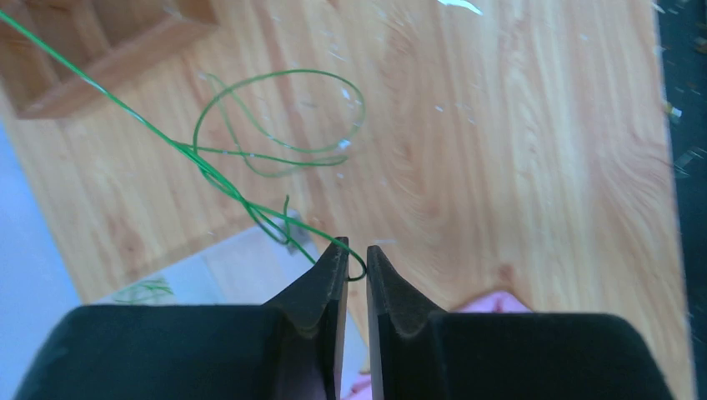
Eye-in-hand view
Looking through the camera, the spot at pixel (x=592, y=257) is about 26.8 centimetres away.
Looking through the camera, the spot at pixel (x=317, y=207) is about 34.1 centimetres away.
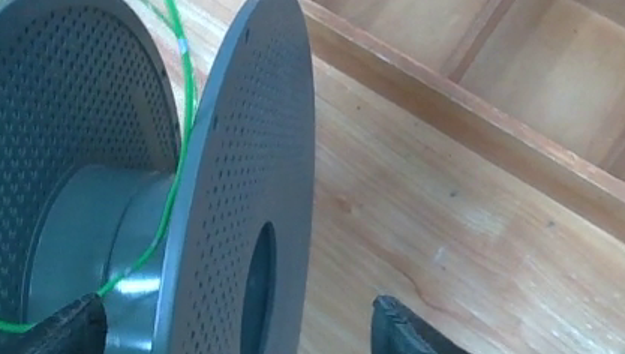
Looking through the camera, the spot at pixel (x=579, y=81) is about 31.8 centimetres away.
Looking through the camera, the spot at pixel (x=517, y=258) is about 30.6 centimetres away.
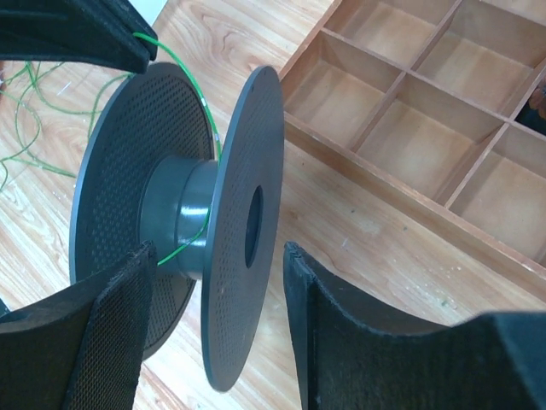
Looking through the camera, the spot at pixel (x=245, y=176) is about 17.4 centimetres away.
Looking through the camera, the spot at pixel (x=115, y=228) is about 17.8 centimetres away.
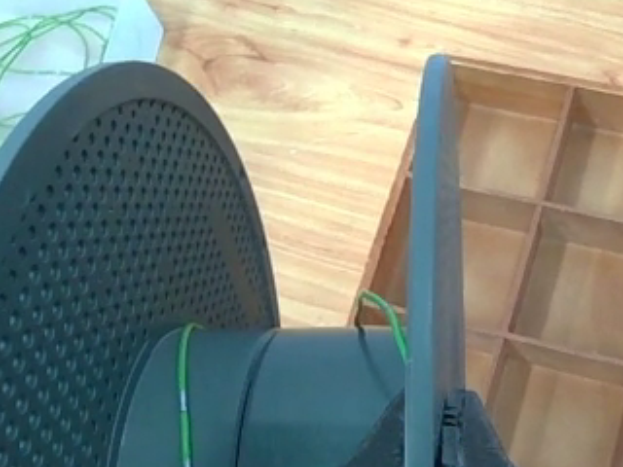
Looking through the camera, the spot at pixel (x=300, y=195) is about 58.0 centimetres away.
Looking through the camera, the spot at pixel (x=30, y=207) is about 14.0 centimetres away.
